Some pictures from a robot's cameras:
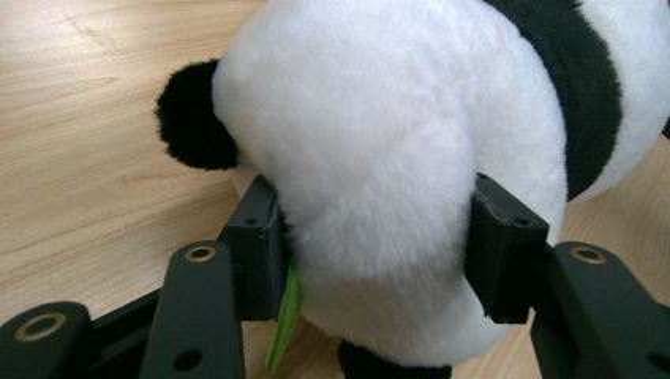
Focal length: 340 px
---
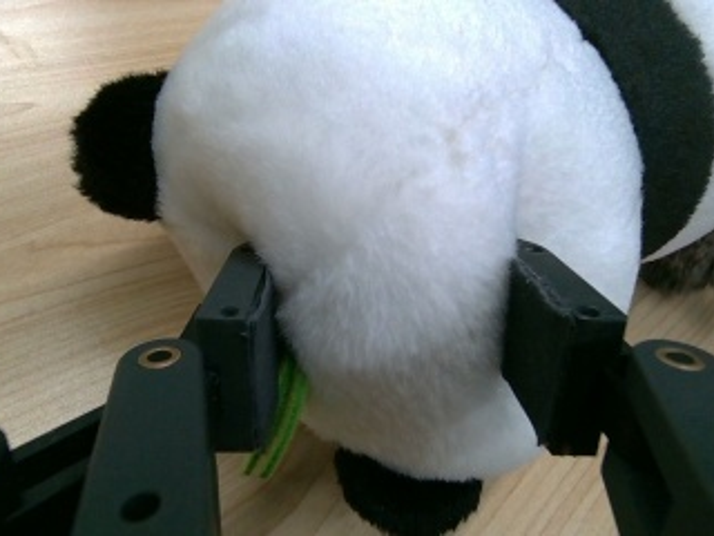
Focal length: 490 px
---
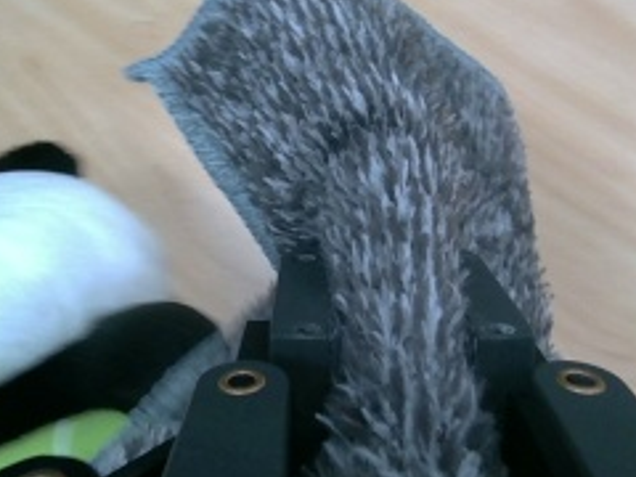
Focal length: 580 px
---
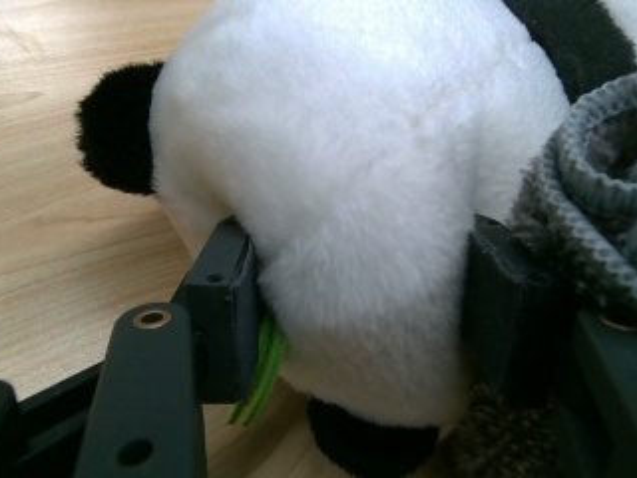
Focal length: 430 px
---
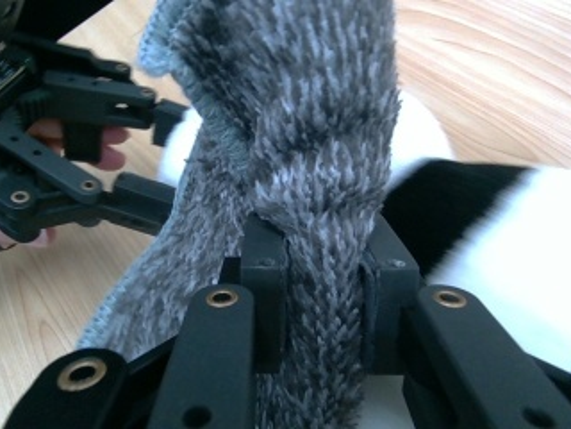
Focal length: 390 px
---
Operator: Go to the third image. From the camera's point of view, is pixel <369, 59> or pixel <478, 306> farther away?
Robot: Pixel <369, 59>
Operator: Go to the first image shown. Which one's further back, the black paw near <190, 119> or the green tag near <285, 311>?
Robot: The black paw
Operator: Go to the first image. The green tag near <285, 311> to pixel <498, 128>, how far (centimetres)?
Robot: 8.5 centimeters
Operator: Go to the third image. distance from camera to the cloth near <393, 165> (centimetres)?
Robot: 9.6 centimeters
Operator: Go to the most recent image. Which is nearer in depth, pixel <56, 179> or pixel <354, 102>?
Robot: Pixel <354, 102>
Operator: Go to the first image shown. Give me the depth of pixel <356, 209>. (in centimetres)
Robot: 9.6 centimeters
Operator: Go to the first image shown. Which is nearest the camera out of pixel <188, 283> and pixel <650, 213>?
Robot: Pixel <188, 283>
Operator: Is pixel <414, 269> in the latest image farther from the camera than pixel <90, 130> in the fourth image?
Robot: Nope
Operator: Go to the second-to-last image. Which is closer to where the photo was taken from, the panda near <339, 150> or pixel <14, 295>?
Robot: The panda near <339, 150>
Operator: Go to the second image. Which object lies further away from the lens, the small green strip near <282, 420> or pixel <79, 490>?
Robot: The small green strip near <282, 420>
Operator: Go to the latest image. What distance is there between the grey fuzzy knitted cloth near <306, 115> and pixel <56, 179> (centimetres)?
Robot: 10.4 centimeters
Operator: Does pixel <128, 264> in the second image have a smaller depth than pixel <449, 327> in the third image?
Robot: Nope
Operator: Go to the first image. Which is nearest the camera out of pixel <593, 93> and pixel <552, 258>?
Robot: Pixel <552, 258>
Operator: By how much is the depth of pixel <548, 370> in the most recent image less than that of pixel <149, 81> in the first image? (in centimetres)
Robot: 11.9 centimeters
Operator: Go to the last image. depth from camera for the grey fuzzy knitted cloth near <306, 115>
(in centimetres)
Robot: 7.7 centimeters
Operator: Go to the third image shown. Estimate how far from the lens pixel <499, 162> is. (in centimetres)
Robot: 11.3 centimeters
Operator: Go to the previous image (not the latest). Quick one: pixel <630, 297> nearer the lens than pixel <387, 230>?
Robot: Yep
